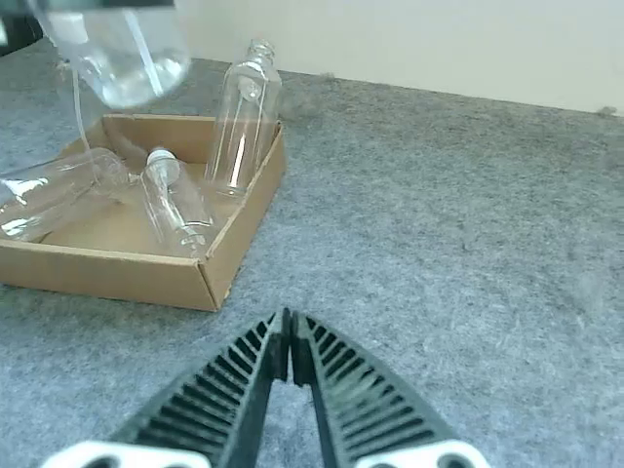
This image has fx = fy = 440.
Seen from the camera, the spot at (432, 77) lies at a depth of 42.6 cm.
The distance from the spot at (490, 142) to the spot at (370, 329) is 21.0 cm.
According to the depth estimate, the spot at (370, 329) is 23.5 cm from the camera.
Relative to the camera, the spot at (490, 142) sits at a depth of 36.1 cm.
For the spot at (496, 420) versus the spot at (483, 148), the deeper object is the spot at (483, 148).
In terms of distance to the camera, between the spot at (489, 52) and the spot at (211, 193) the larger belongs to the spot at (489, 52).
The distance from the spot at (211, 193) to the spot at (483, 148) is 21.7 cm.
